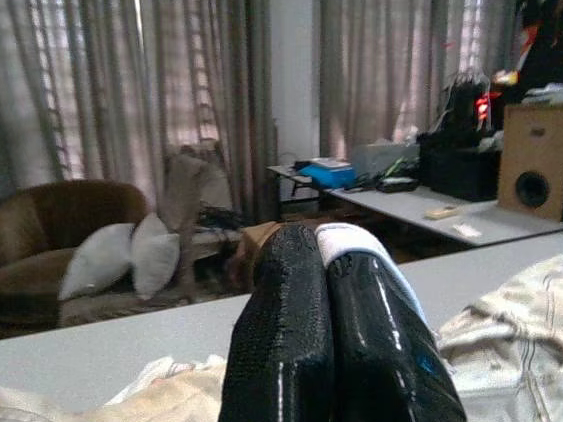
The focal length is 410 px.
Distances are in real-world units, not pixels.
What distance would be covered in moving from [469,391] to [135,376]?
0.421 meters

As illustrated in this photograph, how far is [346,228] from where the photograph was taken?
9.6 cm

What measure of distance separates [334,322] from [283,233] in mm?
29

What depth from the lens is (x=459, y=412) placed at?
0.059 m

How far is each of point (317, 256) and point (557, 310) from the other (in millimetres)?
544

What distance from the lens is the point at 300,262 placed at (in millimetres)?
79

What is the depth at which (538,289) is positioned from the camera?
1.735 ft

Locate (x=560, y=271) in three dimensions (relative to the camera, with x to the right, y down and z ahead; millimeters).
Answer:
(386, 84, 562)

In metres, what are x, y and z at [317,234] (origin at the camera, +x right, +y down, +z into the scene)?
(0.008, 0.006, 0.097)

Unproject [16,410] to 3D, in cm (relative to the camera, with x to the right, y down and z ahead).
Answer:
(-17.6, 13.3, 27.1)

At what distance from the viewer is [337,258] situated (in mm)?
81

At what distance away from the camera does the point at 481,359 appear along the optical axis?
0.442m

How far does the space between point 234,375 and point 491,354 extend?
0.470m

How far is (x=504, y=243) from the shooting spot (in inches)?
39.78

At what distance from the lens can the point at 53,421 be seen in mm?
285

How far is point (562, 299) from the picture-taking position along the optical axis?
51.1 cm
